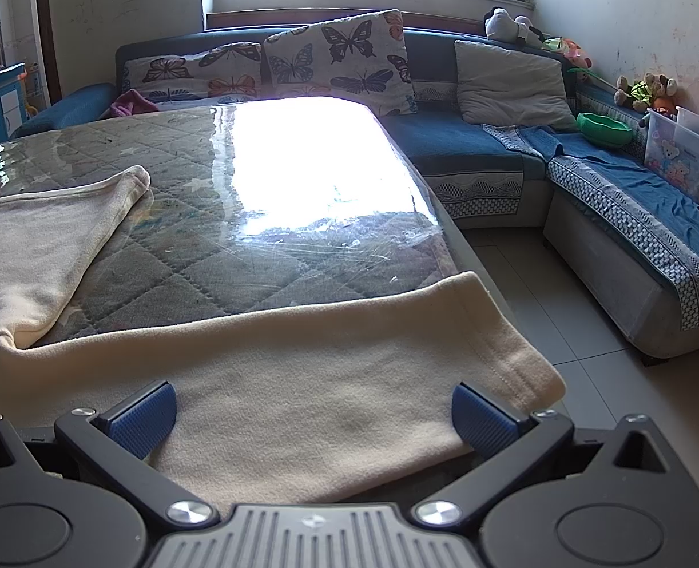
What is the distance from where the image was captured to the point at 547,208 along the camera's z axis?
1.498 meters

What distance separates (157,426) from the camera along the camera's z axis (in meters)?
0.123

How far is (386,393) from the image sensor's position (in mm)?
161

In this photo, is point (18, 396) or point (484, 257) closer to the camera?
point (18, 396)

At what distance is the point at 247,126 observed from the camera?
444 millimetres

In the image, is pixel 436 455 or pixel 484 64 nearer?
pixel 436 455

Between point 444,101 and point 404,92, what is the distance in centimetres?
24.0

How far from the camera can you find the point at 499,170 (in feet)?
4.571

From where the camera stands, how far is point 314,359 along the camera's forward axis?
0.569 ft

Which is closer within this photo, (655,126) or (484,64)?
(655,126)

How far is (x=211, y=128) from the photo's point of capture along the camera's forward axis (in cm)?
43.7

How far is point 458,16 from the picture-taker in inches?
89.72

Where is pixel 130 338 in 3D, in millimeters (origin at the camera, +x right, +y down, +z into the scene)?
(-90, 23, 158)

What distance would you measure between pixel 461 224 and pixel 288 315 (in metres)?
1.397

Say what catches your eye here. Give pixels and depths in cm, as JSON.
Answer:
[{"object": "blue corner sofa", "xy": [599, 175], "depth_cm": 125.2}]

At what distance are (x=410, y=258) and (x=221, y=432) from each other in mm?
144

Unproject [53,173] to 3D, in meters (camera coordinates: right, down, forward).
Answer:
(-0.303, -0.117, 0.351)

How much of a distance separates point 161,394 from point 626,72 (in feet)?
7.924
